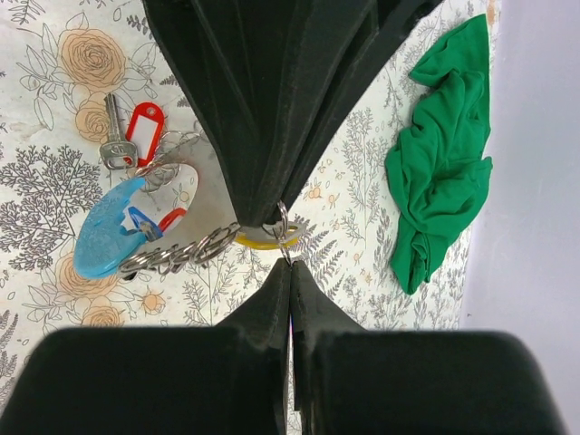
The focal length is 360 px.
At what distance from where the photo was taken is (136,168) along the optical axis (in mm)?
262

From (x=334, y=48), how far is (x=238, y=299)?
0.29 m

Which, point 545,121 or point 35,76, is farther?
point 545,121

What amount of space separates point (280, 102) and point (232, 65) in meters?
0.02

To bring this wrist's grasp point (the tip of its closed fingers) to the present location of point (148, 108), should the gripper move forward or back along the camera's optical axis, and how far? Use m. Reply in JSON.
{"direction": "forward", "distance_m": 0.109}

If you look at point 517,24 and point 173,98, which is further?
point 517,24

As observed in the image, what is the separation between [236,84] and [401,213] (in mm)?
413

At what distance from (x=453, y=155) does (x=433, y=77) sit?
0.10m

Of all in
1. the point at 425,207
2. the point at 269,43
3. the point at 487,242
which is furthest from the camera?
the point at 487,242

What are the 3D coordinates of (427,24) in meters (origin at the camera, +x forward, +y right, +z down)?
(0.450, 0.172, -0.252)

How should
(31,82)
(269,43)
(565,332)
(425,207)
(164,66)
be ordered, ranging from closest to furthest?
(269,43) → (31,82) → (164,66) → (425,207) → (565,332)

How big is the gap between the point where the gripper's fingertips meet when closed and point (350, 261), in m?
0.29

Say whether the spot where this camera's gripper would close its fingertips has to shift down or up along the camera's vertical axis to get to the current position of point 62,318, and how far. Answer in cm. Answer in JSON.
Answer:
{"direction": "down", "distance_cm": 5.0}

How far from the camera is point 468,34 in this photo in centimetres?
47.7

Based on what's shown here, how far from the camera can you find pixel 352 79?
0.303ft

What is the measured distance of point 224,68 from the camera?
0.318 feet

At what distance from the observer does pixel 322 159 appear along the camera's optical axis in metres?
0.38

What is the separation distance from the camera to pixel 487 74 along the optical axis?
502mm

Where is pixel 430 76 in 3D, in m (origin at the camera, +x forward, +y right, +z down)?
(0.438, 0.171, -0.180)

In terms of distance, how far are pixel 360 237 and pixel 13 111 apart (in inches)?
13.64

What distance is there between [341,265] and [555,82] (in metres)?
0.45

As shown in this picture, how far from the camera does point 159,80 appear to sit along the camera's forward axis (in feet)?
0.86

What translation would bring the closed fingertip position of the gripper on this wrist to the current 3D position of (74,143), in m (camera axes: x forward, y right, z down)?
(0.086, -0.145, -0.071)

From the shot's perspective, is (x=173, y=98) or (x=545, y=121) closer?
(x=173, y=98)

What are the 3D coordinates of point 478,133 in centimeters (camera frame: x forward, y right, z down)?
(48.8, 25.6, -12.2)

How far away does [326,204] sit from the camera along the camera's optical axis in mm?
390

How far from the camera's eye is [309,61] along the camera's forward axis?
79 millimetres
